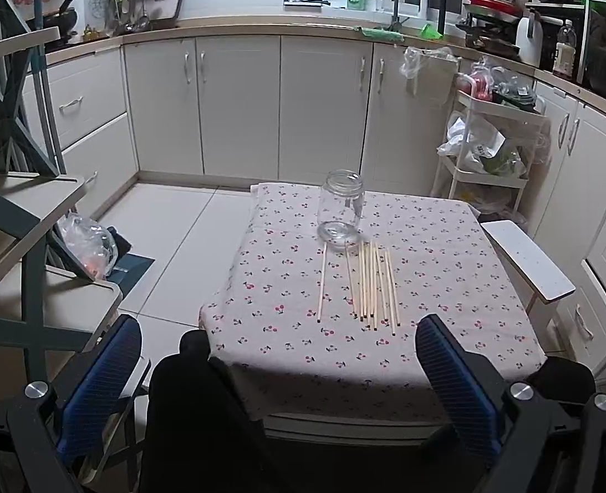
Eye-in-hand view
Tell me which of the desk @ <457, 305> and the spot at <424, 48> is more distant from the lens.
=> spot at <424, 48>
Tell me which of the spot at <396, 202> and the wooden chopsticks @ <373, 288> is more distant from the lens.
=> spot at <396, 202>
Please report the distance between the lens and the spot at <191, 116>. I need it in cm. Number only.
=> 143.6
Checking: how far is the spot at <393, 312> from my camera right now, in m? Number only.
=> 0.523
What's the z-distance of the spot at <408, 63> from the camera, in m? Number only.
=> 1.150
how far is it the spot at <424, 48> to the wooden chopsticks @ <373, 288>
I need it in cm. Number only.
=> 109.7
